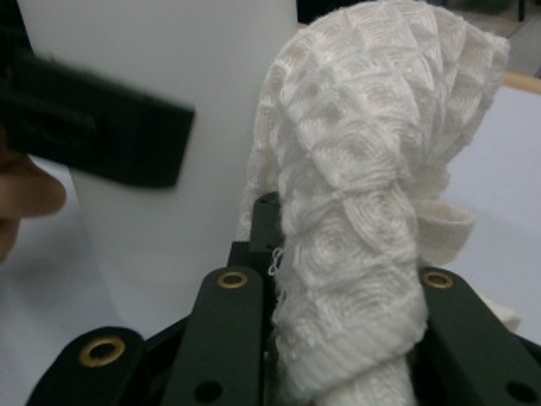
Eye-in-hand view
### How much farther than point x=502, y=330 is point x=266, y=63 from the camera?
1.3 in farther.

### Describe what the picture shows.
A dark gripper holds a bunched-up white cloth with a waffle-like texture above a pale surface, while part of a hand and a dark object appear at the left.

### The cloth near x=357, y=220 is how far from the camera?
2.4 in or so.

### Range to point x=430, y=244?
Roughly 4.2 in from the viewpoint.

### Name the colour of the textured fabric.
The textured fabric is white.

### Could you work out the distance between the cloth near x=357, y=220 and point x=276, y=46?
2.2 in or so.

